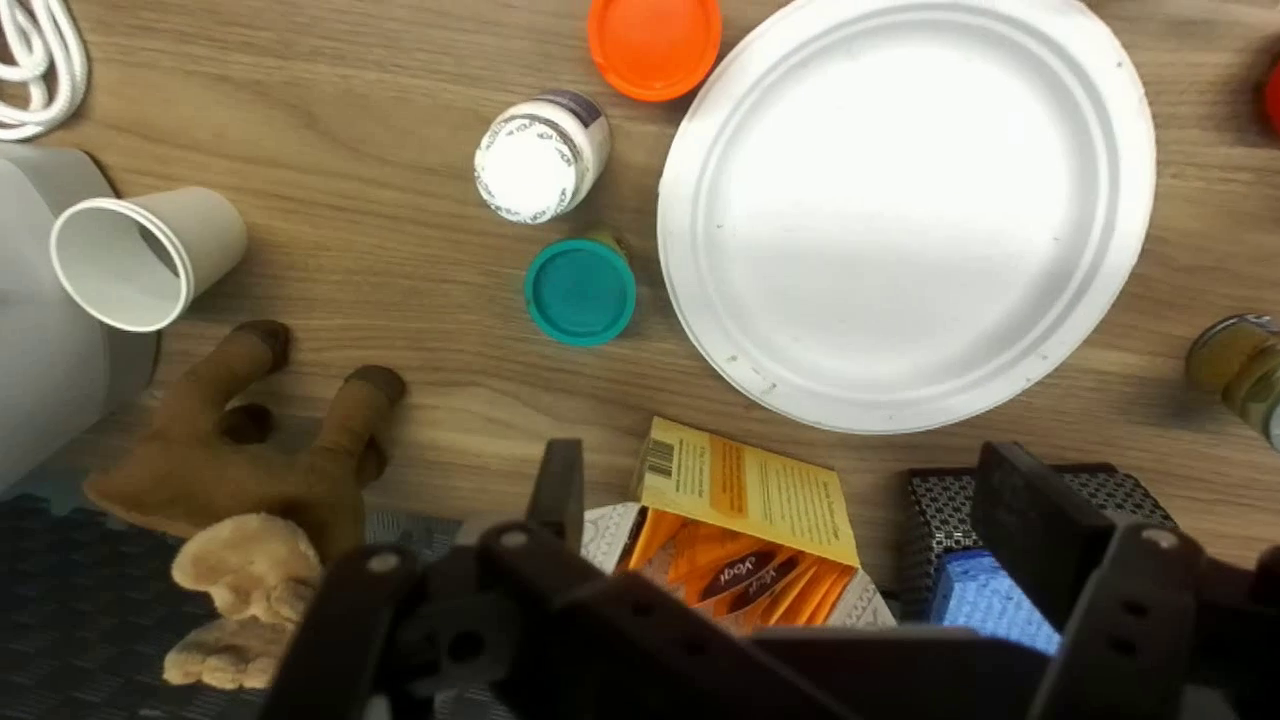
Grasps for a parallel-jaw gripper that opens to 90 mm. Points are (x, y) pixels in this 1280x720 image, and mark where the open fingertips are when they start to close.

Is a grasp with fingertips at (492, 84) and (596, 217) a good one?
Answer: Yes

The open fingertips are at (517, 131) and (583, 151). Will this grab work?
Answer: No

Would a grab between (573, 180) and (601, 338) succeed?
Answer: No

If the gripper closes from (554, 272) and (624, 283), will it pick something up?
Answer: No

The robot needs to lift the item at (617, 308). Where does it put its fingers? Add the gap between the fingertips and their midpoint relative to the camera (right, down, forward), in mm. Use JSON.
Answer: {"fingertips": [[517, 270], [662, 284]], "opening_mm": 71, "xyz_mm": [-27, -42, 356]}

